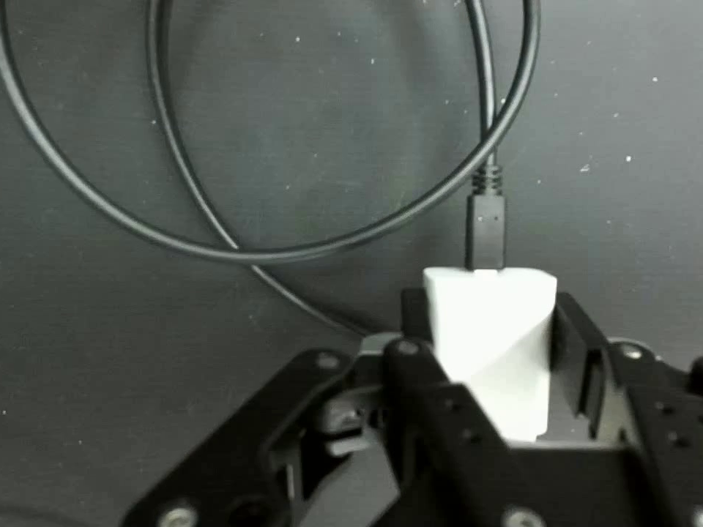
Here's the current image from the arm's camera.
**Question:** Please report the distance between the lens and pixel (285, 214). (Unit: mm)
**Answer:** 226 millimeters

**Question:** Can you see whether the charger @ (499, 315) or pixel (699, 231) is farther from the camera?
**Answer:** pixel (699, 231)

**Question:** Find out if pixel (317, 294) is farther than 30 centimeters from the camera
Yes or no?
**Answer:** no

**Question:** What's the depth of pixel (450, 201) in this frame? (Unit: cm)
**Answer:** 21.9 centimeters

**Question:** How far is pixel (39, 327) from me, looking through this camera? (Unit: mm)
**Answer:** 248 millimeters

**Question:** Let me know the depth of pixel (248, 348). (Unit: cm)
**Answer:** 24.4 centimeters

